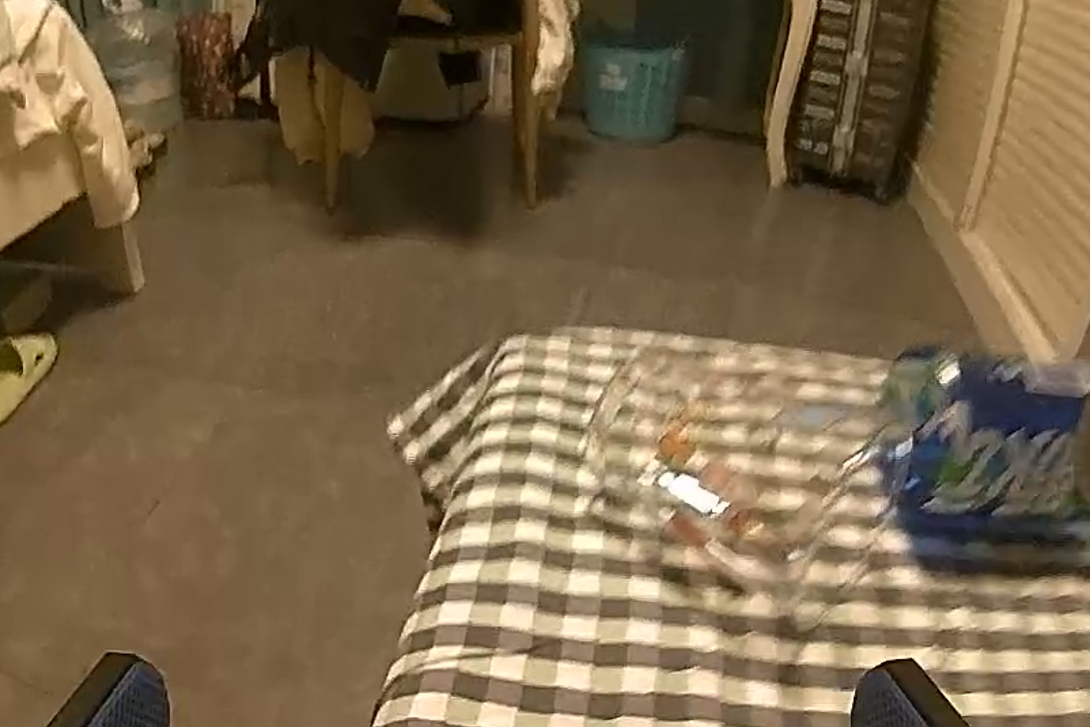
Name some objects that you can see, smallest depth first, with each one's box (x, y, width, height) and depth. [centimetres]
clear plastic container: [584, 349, 301, 279], 32.4 cm
blue trash bin: [579, 38, 109, 105], 222.1 cm

